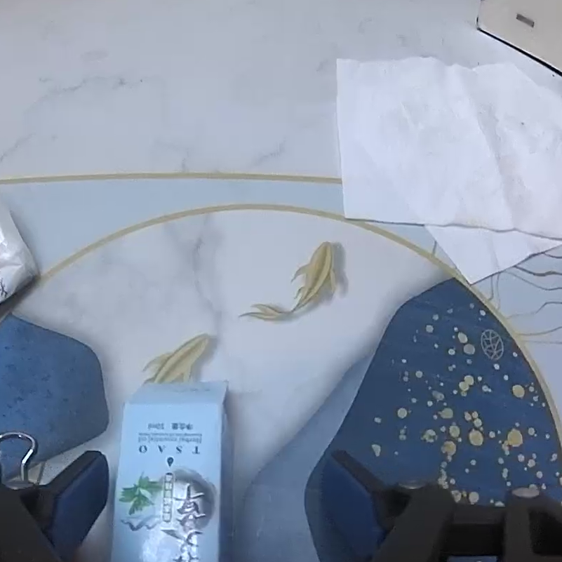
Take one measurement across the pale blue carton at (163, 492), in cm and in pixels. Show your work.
True size ≈ 3.2 cm
Edge pixels: (115, 490), (228, 496)
Size in pixels = √((228 − 115)² + (496 − 490)²) = 113 px
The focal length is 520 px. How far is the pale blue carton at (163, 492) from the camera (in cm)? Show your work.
Distance from the camera = focal length × true size / size in pixels = 520 × 3.2 / 113 = 14.7 cm
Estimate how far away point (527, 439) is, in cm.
17.1
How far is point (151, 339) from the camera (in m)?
0.204
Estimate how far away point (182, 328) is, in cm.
20.5
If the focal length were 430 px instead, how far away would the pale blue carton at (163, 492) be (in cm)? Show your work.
Distance from the camera = focal length × true size / size in pixels = 430 × 3.2 / 113 = 12.2 cm
